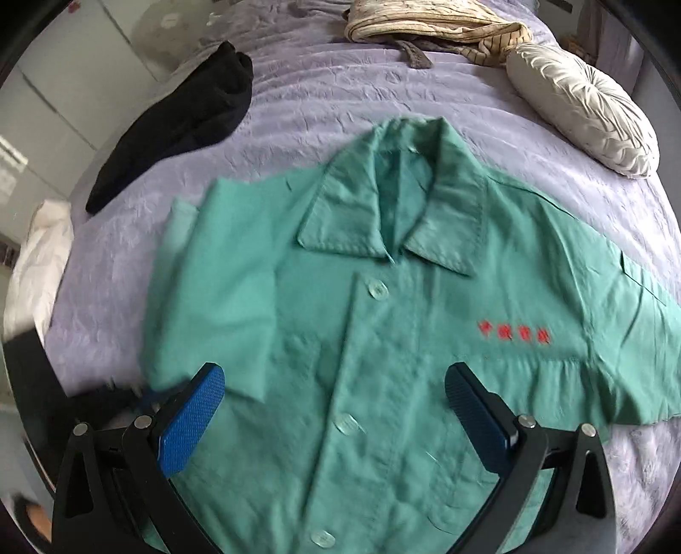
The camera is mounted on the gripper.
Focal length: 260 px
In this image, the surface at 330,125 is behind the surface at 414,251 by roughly 8 centimeters.
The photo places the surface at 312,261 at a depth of 24 centimeters.
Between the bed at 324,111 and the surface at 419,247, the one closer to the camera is the surface at 419,247.
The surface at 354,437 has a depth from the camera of 19 centimeters.
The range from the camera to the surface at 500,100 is 29 centimeters.
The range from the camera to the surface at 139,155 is 35 centimeters.
